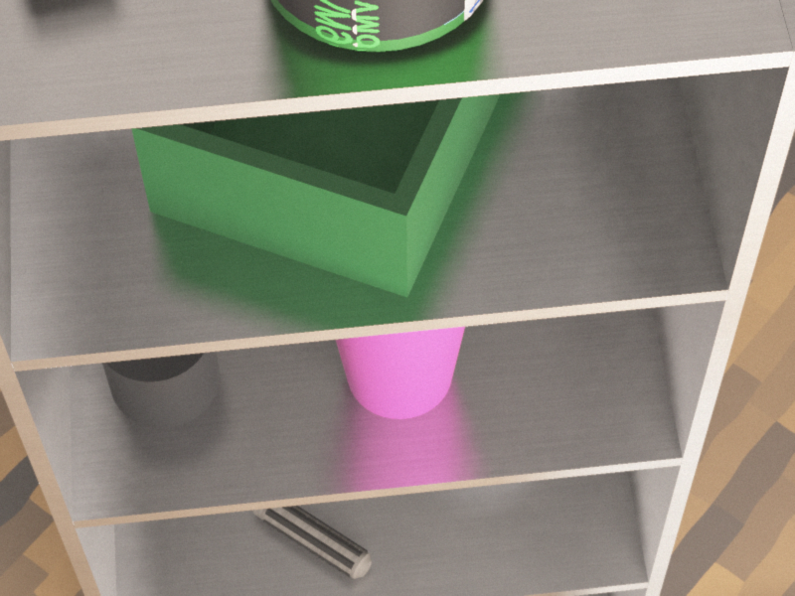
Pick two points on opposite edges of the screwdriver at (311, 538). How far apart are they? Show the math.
Physical span: about 1.6 cm
Endpoints: (305, 549), (322, 522)
Apparent span = sqrt((322 - 305)^2 + (549 - 522)^2) = 32 px
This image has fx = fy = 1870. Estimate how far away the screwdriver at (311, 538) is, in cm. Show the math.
Depth = focal length * physical span / apparent span = 1870 * 1.6 / 32 = 93.5 cm
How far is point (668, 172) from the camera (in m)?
0.750
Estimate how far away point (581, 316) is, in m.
0.886
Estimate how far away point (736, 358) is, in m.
1.217
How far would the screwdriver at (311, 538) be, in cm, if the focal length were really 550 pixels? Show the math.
Depth = focal length * physical span / apparent span = 550 * 1.6 / 32 = 27.5 cm
